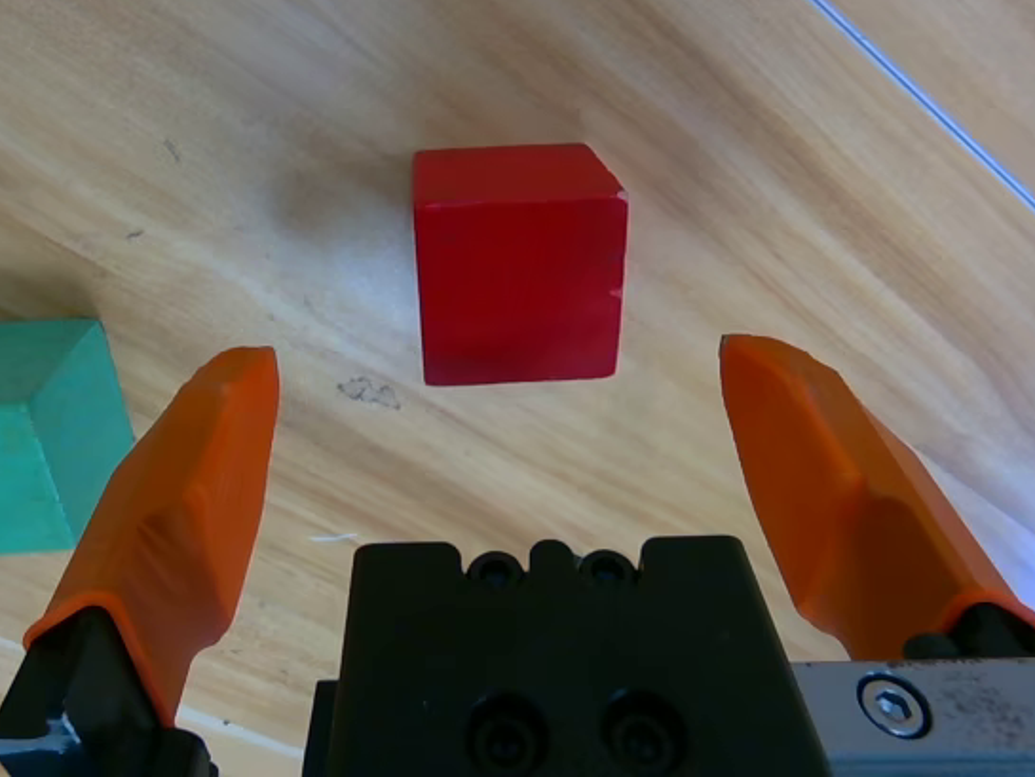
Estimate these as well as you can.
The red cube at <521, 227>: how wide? I'd estimate 3.9 cm.
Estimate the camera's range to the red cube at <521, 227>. Somewhere near 13.9 cm.
